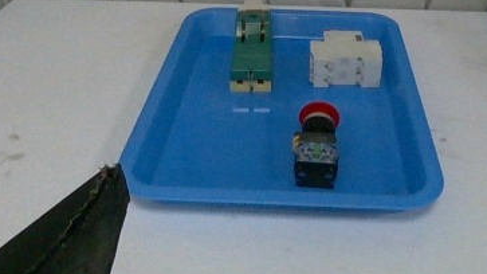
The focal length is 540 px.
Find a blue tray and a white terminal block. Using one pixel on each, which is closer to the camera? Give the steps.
Blue tray: at (208, 143), depth ≈ 50.8 cm
White terminal block: at (345, 59), depth ≈ 57.8 cm
Depths: 50.8 < 57.8
Answer: blue tray
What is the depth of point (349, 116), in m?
0.55
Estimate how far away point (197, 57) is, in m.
0.64
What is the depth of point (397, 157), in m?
0.49
